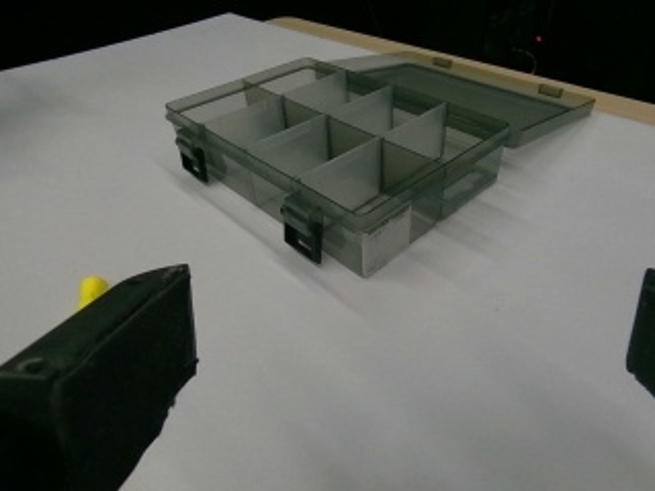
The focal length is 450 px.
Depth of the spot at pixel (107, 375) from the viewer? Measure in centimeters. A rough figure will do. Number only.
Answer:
7
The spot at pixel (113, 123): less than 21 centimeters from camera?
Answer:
No.
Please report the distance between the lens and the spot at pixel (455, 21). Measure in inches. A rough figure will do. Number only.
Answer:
50
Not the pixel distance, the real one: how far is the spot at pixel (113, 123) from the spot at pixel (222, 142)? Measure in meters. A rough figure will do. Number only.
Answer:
0.19
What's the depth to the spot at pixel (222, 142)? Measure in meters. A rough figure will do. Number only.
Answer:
0.27
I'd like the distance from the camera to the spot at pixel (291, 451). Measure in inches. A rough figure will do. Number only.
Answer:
6
